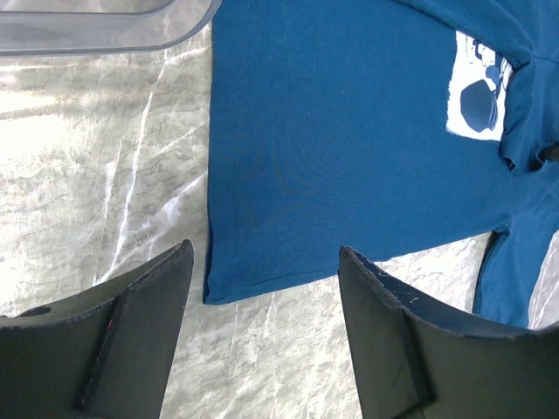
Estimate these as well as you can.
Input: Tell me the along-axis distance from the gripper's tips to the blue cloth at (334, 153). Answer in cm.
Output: The blue cloth at (334, 153): 14.2 cm.
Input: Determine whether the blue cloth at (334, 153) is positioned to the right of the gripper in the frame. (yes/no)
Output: Yes.
